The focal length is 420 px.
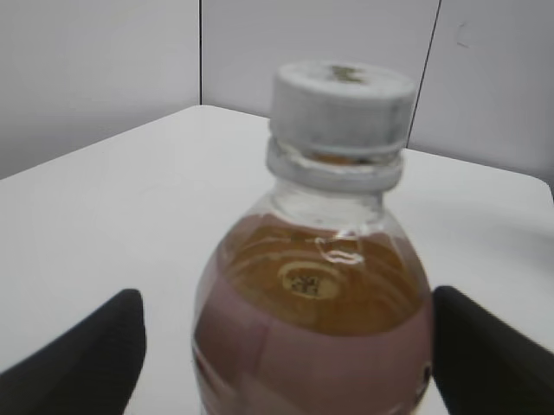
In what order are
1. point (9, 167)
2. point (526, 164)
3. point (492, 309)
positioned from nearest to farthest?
point (492, 309)
point (9, 167)
point (526, 164)

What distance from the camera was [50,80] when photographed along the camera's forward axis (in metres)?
0.56

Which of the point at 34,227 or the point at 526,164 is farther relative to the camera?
the point at 526,164

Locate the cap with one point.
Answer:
(342, 99)

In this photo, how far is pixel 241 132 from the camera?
689 mm

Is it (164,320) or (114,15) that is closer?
(164,320)

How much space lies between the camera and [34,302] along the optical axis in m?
0.32

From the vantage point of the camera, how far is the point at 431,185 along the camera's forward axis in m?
0.56

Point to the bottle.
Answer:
(312,346)

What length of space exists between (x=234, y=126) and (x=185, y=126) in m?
0.08

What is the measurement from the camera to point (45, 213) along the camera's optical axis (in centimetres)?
43.0

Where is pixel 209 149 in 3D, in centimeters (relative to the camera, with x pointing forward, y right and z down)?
(61.7, -9.7, -6.4)

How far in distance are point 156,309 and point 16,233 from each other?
0.17 m

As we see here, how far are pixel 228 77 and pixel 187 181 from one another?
12.33 inches

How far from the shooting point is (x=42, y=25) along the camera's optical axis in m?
0.53

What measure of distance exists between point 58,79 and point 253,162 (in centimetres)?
28.0

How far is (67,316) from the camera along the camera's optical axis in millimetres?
311

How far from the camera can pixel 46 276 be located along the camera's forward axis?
34.8 cm

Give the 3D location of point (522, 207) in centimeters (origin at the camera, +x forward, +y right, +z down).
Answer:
(52.7, 30.1, 1.8)
